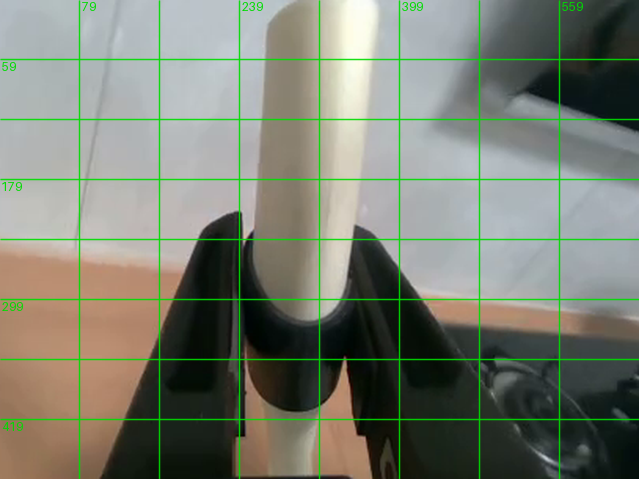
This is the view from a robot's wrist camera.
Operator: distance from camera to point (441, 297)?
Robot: The depth of point (441, 297) is 38.6 in.
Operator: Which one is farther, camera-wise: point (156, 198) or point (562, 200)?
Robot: Between point (562, 200) and point (156, 198), the one that lies farther from the camera is point (562, 200).
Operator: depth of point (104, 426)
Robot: The range from the camera to point (104, 426) is 18.7 in.
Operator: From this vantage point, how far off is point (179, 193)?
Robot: Point (179, 193) sits 25.5 in from the camera.
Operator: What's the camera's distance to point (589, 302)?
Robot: From the viewpoint of this photo, point (589, 302) is 45.7 in away.
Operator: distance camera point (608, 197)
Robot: From where the picture was taken, point (608, 197) is about 37.3 in away.
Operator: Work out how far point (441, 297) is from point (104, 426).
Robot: In the real scene, point (441, 297) and point (104, 426) are separated by 26.5 in, point to point.
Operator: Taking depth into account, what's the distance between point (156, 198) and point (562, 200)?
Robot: The distance from point (156, 198) to point (562, 200) is 26.5 in.
